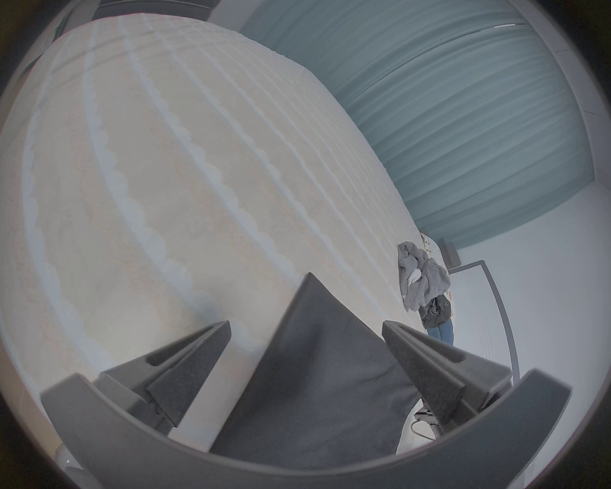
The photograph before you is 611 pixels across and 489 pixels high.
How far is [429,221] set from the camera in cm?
131.7

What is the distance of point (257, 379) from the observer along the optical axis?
0.100 meters

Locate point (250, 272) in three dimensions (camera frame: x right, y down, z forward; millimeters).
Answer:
(-46, 23, 136)

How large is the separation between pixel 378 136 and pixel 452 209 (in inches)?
36.29

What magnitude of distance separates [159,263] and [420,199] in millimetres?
1652

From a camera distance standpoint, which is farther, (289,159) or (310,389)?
(289,159)

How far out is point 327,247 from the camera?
0.222 m

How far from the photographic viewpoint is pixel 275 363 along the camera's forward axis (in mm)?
111

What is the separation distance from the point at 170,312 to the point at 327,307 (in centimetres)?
14.3

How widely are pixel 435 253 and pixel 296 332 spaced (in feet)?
4.051

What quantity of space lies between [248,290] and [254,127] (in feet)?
0.725

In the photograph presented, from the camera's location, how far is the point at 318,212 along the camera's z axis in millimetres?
235

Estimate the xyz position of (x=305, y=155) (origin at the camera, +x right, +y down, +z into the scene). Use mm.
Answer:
(0, -157, 269)

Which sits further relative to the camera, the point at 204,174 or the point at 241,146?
the point at 241,146

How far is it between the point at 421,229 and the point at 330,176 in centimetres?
156.2

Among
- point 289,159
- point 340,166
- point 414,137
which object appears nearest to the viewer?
point 289,159

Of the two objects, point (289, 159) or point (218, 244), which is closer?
point (218, 244)

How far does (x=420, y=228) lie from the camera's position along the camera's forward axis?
1.414 m

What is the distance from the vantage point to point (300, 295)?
0.154 m

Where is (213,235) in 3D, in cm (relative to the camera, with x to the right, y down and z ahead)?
(-7.4, -0.7, 12.3)

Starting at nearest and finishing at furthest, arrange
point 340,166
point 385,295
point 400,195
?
point 385,295, point 340,166, point 400,195

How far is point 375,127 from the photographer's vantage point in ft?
3.604

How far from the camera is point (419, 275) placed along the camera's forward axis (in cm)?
40.2
